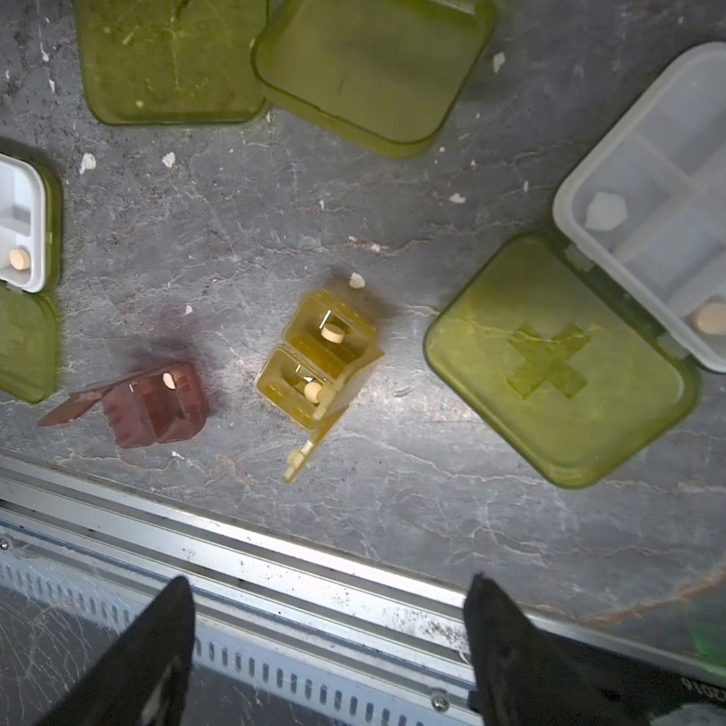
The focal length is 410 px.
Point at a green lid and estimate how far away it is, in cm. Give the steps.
Pixel: (542, 346)
Edges: (472, 279), (646, 444)
Span in pixels = √((646 - 472)² + (444 - 279)²) = 240 px
Real span ≈ 10.0 cm
Depth = focal length × real span / span in pixels = 410 × 10.0 / 240 = 17.1 cm
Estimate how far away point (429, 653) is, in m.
0.254
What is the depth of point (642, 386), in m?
0.175
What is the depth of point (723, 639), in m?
0.201
